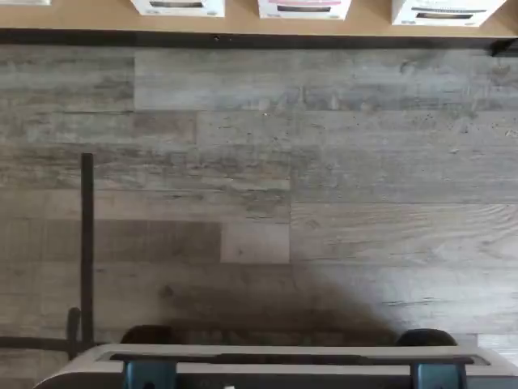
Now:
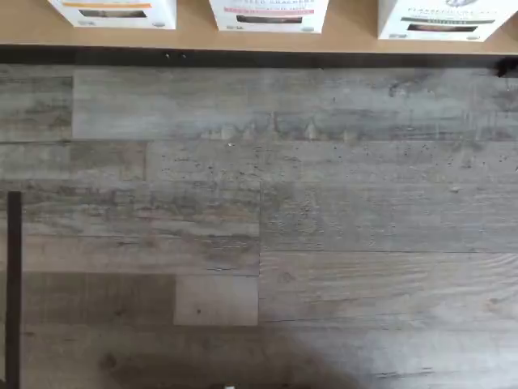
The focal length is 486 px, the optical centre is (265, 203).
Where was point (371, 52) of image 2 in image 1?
[385, 35]
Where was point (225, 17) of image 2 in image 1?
[268, 7]
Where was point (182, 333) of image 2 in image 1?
[227, 269]
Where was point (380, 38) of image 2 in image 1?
[394, 24]
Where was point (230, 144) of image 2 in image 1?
[266, 114]
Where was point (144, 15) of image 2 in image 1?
[202, 6]
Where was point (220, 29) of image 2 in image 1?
[261, 17]
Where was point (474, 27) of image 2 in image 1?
[471, 15]
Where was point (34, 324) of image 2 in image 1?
[105, 262]
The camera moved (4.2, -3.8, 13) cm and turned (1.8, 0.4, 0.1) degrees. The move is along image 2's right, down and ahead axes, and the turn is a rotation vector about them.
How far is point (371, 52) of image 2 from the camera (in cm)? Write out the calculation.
In image 1: (385, 35)
Lens distortion: small
Without the rotation = (385, 35) rotated by (-1.8, -0.4, -0.1) degrees = (380, 52)
Shift in x = 380 - 371 = 9 px, too small to triangulate
Depth by eye: about 57.0 cm
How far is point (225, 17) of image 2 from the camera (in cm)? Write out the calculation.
In image 1: (268, 7)
Lens distortion: small
Without the rotation = (268, 7) rotated by (-1.8, -0.4, -0.1) degrees = (264, 25)
Shift in x = 264 - 225 = 39 px
Pixels from centre = 264 - 265 = -1 px
Depth = (focal length * move right - pixels from centre * move ahead) / shift = (486 * 4.2 - (-1) * 13) / 39 = (2041.2 - (-13)) / 39 = 2054.2 / 39 = 52.7 cm
